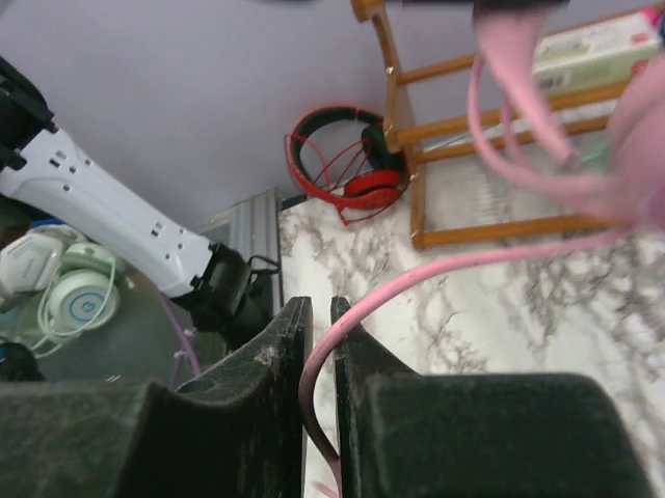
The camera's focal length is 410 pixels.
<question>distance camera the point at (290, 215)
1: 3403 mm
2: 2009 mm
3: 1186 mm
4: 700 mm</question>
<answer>4</answer>
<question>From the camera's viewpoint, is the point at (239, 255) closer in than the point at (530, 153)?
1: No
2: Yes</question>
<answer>2</answer>
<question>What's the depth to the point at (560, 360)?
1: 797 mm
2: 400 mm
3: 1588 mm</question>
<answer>2</answer>
